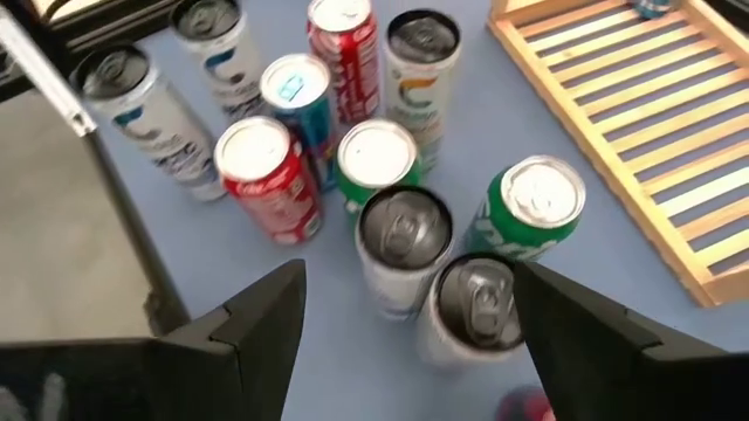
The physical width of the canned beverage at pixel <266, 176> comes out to 6 cm.
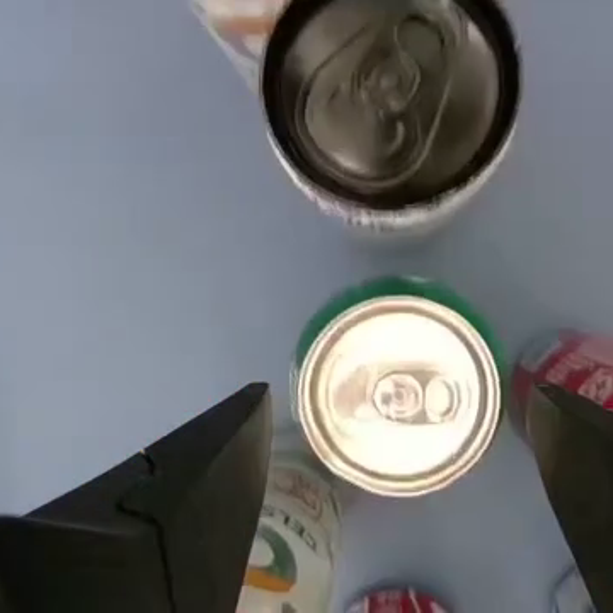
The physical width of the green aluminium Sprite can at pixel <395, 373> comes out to 6 cm.
